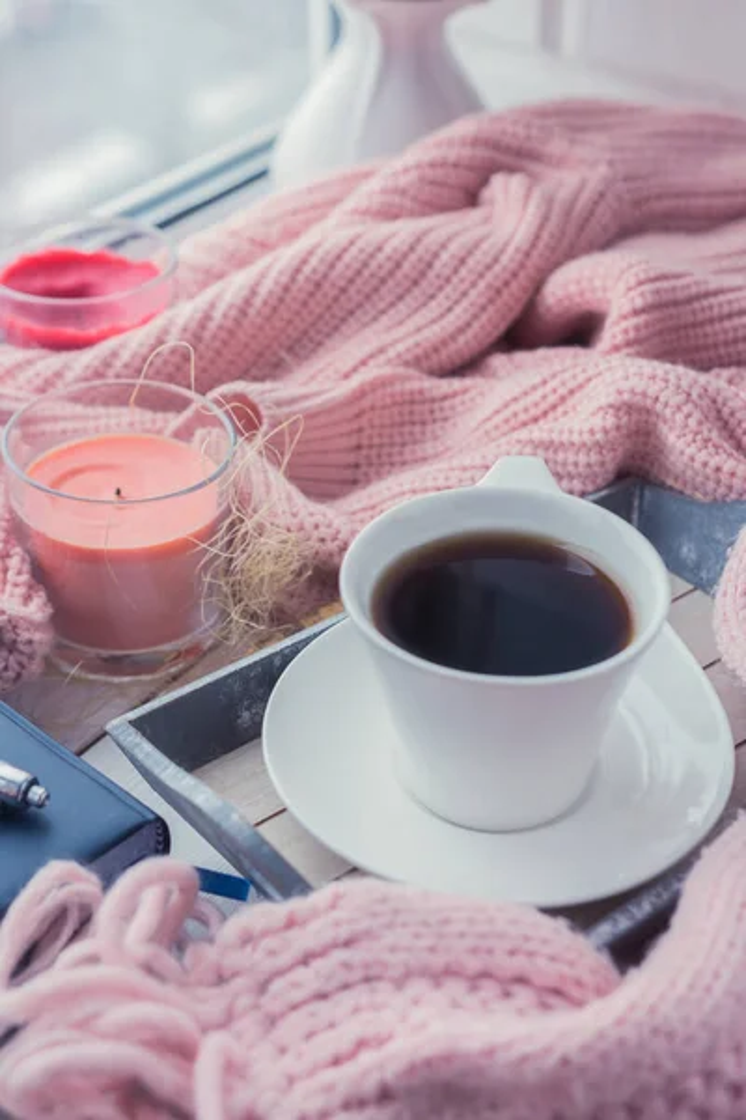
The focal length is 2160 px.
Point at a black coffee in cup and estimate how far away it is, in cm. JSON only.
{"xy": [502, 605], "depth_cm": 67.9}
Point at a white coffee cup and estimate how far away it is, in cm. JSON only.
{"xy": [504, 717], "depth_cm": 63.0}
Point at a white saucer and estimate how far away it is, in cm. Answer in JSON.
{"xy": [524, 865], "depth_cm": 65.1}
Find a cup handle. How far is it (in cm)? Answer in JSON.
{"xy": [521, 475], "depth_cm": 73.0}
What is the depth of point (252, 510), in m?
0.788
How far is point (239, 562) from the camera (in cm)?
77.3
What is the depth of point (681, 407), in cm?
80.8
